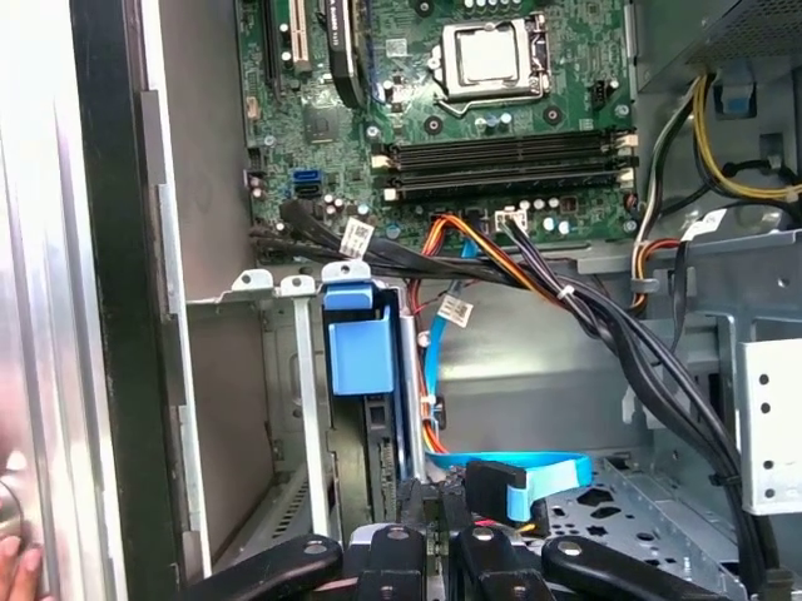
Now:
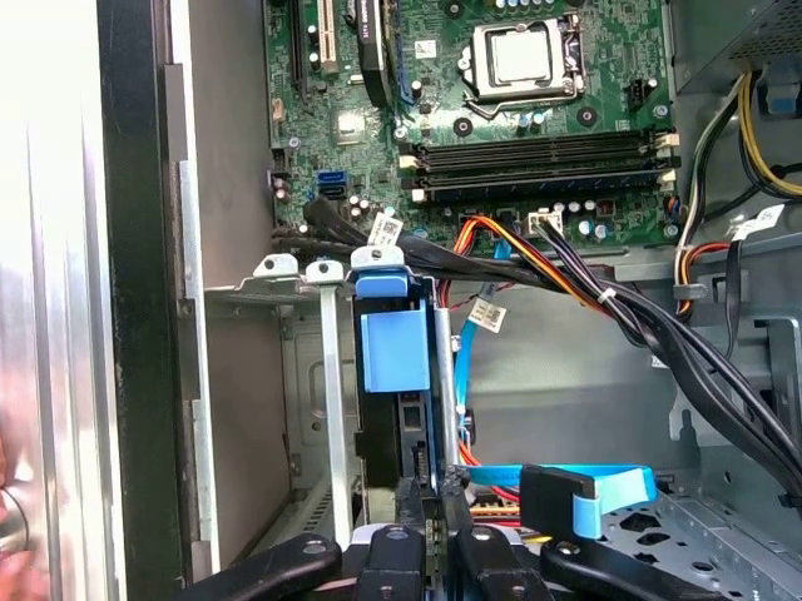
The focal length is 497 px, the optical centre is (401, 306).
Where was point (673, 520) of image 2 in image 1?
[625, 494]
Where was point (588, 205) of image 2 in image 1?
[552, 203]
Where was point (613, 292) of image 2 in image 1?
[571, 289]
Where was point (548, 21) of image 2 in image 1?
[515, 21]
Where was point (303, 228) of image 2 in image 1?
[280, 226]
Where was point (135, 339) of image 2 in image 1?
[124, 352]
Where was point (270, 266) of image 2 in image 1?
[247, 280]
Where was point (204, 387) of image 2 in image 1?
[189, 393]
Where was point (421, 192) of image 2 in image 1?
[393, 191]
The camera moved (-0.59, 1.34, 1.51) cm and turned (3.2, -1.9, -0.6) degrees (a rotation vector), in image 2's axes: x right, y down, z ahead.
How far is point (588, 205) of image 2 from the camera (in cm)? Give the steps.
Same point in image 1: (552, 203)
Lens distortion: small
Without the rotation = (552, 203) rotated by (-3.2, 1.9, 0.6) degrees = (570, 232)
Shift in y = 232 - 205 = 27 px
Pixels from centre = 232 - 306 = -74 px
Depth = (focal length * move down - pixels from centre * move ahead) / shift = (497 * 1.34 - (-74) * 1.51) / 27 = (665.98 - (-111.74)) / 27 = 777.72 / 27 = 28.8 cm
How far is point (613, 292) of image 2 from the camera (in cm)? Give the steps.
Same point in image 1: (571, 289)
Lens distortion: small
Without the rotation = (571, 289) rotated by (-3.2, 1.9, 0.6) degrees = (590, 319)
Shift in y = 319 - 292 = 27 px
Pixels from centre = 319 - 306 = 13 px
Depth = (focal length * move down - pixels from centre * move ahead) / shift = (497 * 1.34 - 13 * 1.51) / 27 = (665.98 - 19.63) / 27 = 646.35 / 27 = 23.9 cm
